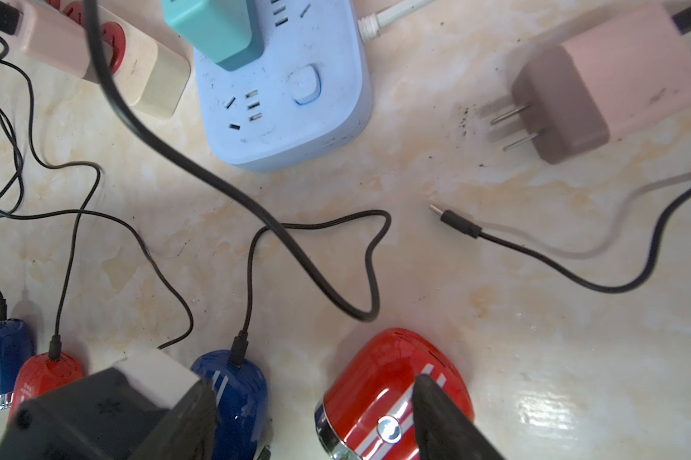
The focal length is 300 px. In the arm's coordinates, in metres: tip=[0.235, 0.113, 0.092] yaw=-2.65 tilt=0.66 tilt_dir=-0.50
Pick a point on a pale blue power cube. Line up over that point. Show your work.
Pale blue power cube: at (289, 78)
Spot straight below the gripper: (373, 330)
Error right in the picture: about -0.034 m
Error up in the picture: about 0.125 m
Picture right, in the arm's axes = (cos(yaw), sin(yaw)) = (cos(-2.65), sin(-2.65)) = (-0.882, -0.472)
Picture up, in the arm's axes = (-sin(yaw), cos(yaw)) = (0.472, -0.882)
Move = error right * picture right + error up * picture up = -0.034 * (-0.882, -0.472) + 0.125 * (0.472, -0.882) = (0.089, -0.094) m
Target = tip + move = (0.235, 0.113) + (0.089, -0.094) = (0.324, 0.019) m
Length of the move = sqrt(0.089^2 + (-0.094)^2) = 0.129 m
Lined up before the move (within 0.02 m)? 0.129 >= 0.02, so no
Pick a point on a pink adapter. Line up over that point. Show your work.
Pink adapter: at (613, 74)
Spot straight below the gripper: (373, 330)
Error right in the picture: about 0.098 m
Error up in the picture: about 0.105 m
Picture right, in the arm's axes = (cos(yaw), sin(yaw)) = (cos(-2.65), sin(-2.65)) = (-0.882, -0.472)
Picture up, in the arm's axes = (-sin(yaw), cos(yaw)) = (0.472, -0.882)
Move = error right * picture right + error up * picture up = 0.098 * (-0.882, -0.472) + 0.105 * (0.472, -0.882) = (-0.037, -0.139) m
Target = tip + move = (0.235, 0.113) + (-0.037, -0.139) = (0.198, -0.026) m
Length of the move = sqrt((-0.037)^2 + (-0.139)^2) = 0.144 m
Lined up before the move (within 0.02 m)? 0.144 >= 0.02, so no
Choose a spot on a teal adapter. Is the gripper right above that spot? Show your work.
Teal adapter: at (214, 7)
Spot straight below the gripper: (373, 330)
Error right in the picture: about -0.051 m
Error up in the picture: about 0.140 m
Picture right, in the arm's axes = (cos(yaw), sin(yaw)) = (cos(-2.65), sin(-2.65)) = (-0.882, -0.472)
Picture up, in the arm's axes = (-sin(yaw), cos(yaw)) = (0.472, -0.882)
Move = error right * picture right + error up * picture up = -0.051 * (-0.882, -0.472) + 0.140 * (0.472, -0.882) = (0.111, -0.099) m
Target = tip + move = (0.235, 0.113) + (0.111, -0.099) = (0.346, 0.014) m
Length of the move = sqrt(0.111^2 + (-0.099)^2) = 0.149 m
Lined up (within 0.02 m)? 0.149 >= 0.02, so no
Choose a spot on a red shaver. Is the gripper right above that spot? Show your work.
Red shaver: at (378, 407)
Spot straight below the gripper: (373, 330)
Error right in the picture: about 0.009 m
Error up in the picture: about -0.024 m
Picture right, in the arm's axes = (cos(yaw), sin(yaw)) = (cos(-2.65), sin(-2.65)) = (-0.882, -0.472)
Picture up, in the arm's axes = (-sin(yaw), cos(yaw)) = (0.472, -0.882)
Move = error right * picture right + error up * picture up = 0.009 * (-0.882, -0.472) + (-0.024) * (0.472, -0.882) = (-0.019, 0.017) m
Target = tip + move = (0.235, 0.113) + (-0.019, 0.017) = (0.216, 0.130) m
Length of the move = sqrt((-0.019)^2 + 0.017^2) = 0.025 m
Lined up (within 0.02 m)? 0.025 >= 0.02, so no
